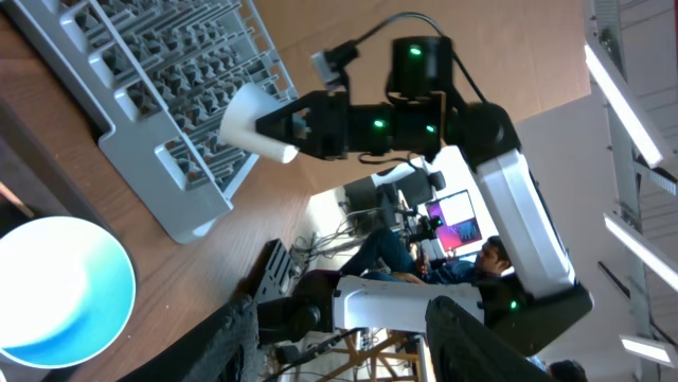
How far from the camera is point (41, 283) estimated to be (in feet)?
0.960

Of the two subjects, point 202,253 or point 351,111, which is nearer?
point 351,111

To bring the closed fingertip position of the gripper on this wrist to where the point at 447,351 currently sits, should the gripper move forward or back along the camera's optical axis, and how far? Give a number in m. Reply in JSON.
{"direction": "back", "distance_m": 0.019}

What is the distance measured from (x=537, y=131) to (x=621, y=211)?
1.126m

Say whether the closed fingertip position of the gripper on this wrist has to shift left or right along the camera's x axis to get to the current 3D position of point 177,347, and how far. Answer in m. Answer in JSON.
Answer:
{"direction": "left", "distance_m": 0.031}

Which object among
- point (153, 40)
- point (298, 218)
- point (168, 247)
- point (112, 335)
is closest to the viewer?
point (112, 335)

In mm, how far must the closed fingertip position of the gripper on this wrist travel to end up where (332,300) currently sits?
385

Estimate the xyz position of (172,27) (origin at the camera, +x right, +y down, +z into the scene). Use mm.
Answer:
(-267, -259, 537)

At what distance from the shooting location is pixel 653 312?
3225 millimetres

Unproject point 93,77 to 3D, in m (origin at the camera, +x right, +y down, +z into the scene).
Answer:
(-0.261, -0.120, 0.358)

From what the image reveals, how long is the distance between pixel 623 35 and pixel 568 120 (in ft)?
2.301

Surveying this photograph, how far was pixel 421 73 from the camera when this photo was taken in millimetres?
352

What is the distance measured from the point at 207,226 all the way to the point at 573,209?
363.8 centimetres

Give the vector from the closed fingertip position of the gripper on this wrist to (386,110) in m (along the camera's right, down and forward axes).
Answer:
(0.049, -0.121, 0.277)

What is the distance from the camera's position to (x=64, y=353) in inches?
10.81

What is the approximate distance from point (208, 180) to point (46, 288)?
0.180 metres

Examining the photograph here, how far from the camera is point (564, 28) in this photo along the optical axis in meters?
0.795

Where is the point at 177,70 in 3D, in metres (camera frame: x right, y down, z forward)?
(-0.248, -0.183, 0.516)

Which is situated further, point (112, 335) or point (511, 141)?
point (511, 141)

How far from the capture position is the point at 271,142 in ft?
1.229

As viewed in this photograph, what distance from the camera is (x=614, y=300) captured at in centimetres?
348.3

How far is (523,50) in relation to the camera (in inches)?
32.32

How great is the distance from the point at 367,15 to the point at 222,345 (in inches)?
34.45

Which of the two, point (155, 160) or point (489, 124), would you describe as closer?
point (489, 124)

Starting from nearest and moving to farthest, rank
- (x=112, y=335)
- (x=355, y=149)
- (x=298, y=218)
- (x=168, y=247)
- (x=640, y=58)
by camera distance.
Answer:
(x=112, y=335), (x=355, y=149), (x=168, y=247), (x=298, y=218), (x=640, y=58)

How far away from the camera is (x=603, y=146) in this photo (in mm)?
2993

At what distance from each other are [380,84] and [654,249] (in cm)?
327.4
